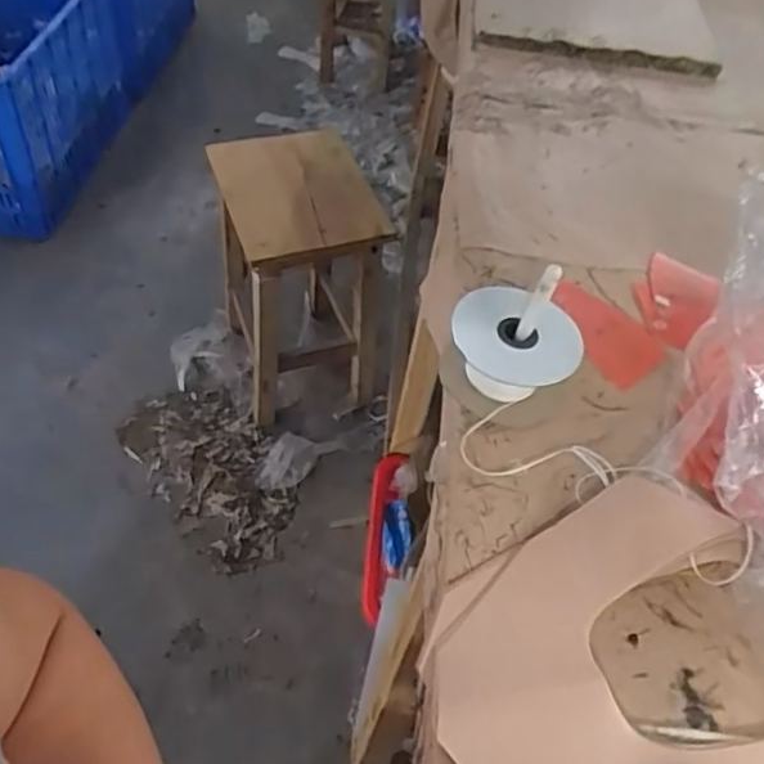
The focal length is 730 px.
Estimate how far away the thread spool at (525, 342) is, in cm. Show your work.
Edges: (464, 370), (580, 331)
Real size ≈ 8.6 cm
Size in the image = sqrt((580 - 464)^2 + (370 - 331)^2) = 122 px
Distance = focal length * real size / size in the image = 730 * 8.6 / 122 = 51.5 cm
